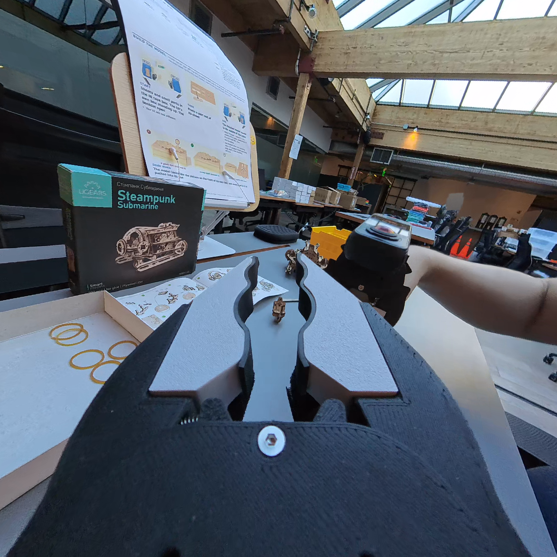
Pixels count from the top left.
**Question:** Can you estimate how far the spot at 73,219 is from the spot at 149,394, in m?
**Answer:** 0.319 meters

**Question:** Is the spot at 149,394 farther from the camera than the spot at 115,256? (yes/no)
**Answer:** no

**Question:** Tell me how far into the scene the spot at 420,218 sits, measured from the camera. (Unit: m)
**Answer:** 4.674 meters

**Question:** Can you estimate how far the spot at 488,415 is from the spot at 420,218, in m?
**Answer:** 5.246 meters

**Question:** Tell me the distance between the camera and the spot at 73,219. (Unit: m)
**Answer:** 0.280 meters

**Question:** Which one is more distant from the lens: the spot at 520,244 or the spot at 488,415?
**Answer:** the spot at 520,244

